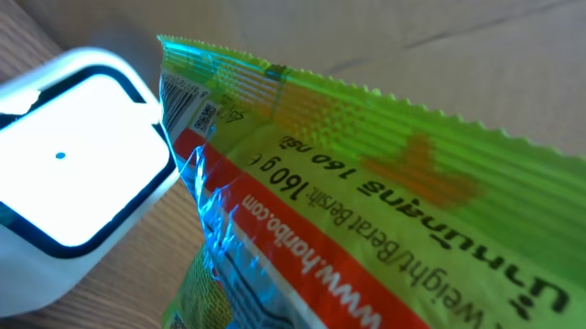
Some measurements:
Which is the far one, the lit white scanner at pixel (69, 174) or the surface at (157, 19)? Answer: the surface at (157, 19)
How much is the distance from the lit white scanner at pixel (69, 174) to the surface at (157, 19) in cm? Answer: 13 cm
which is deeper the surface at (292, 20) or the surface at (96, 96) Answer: the surface at (292, 20)
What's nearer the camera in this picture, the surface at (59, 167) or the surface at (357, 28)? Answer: the surface at (59, 167)
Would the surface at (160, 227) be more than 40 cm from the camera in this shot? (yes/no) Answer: no
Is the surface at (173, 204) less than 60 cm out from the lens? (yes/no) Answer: yes
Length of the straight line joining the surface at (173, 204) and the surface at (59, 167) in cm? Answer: 15 cm
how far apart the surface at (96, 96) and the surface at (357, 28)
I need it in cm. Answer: 16 cm
